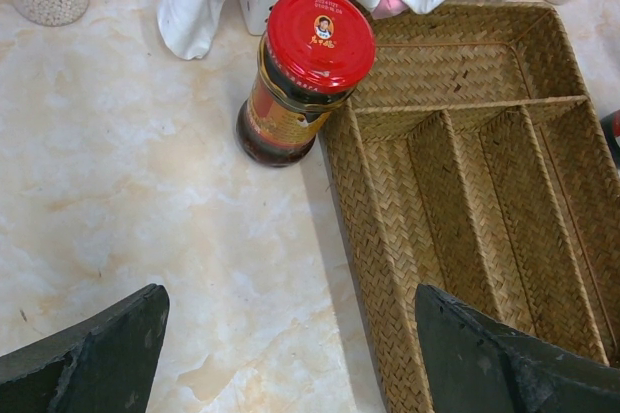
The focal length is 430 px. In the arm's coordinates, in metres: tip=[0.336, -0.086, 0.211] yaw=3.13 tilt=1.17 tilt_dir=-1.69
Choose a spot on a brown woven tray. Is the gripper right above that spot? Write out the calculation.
Brown woven tray: at (486, 210)
Going straight down, the gripper lands at: (226, 335)
Error right in the picture ≈ 0.245 m
Error up in the picture ≈ 0.123 m
Picture right, in the arm's axes = (cos(yaw), sin(yaw)) = (cos(3.13), sin(3.13)) = (-1.000, 0.012)
Picture up, in the arm's axes = (-sin(yaw), cos(yaw)) = (-0.012, -1.000)
Move = error right * picture right + error up * picture up = 0.245 * (-1.000, 0.012) + 0.123 * (-0.012, -1.000) = (-0.246, -0.120) m
New position = tip + move = (0.336, -0.086) + (-0.246, -0.120) = (0.090, -0.206) m
Distance to move = sqrt((-0.246)^2 + (-0.120)^2) = 0.274 m
Lined up (within 0.02 m)? 0.274 >= 0.02, so no
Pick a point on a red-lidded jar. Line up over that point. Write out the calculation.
Red-lidded jar: at (315, 47)
Going straight down, the gripper lands at: (226, 335)
Error right in the picture ≈ 0.027 m
Error up in the picture ≈ 0.150 m
Picture right, in the arm's axes = (cos(yaw), sin(yaw)) = (cos(3.13), sin(3.13)) = (-1.000, 0.012)
Picture up, in the arm's axes = (-sin(yaw), cos(yaw)) = (-0.012, -1.000)
Move = error right * picture right + error up * picture up = 0.027 * (-1.000, 0.012) + 0.150 * (-0.012, -1.000) = (-0.029, -0.150) m
New position = tip + move = (0.336, -0.086) + (-0.029, -0.150) = (0.307, -0.236) m
Distance to move = sqrt((-0.029)^2 + (-0.150)^2) = 0.153 m
Already lined up (within 0.02 m)? 0.153 >= 0.02, so no
